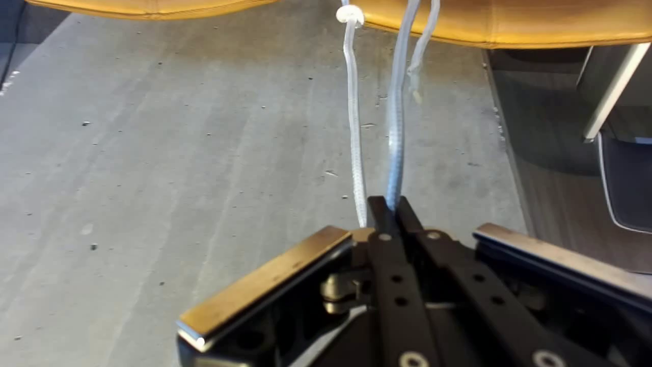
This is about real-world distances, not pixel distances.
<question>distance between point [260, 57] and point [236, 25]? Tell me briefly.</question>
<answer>Straight line: 4.0 inches.</answer>
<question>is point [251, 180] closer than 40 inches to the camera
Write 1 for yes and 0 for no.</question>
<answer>1</answer>
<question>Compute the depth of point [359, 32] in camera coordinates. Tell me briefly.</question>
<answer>Roughly 24.5 inches.</answer>
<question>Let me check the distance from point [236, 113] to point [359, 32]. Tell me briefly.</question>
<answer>10.3 inches or so.</answer>
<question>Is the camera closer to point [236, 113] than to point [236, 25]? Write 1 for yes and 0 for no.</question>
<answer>1</answer>
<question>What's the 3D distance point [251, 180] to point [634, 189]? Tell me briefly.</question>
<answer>About 37.2 inches, straight-line.</answer>
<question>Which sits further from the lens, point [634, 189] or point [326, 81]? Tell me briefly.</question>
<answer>Point [634, 189], by depth.</answer>
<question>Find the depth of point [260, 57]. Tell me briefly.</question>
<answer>23.1 inches or so.</answer>
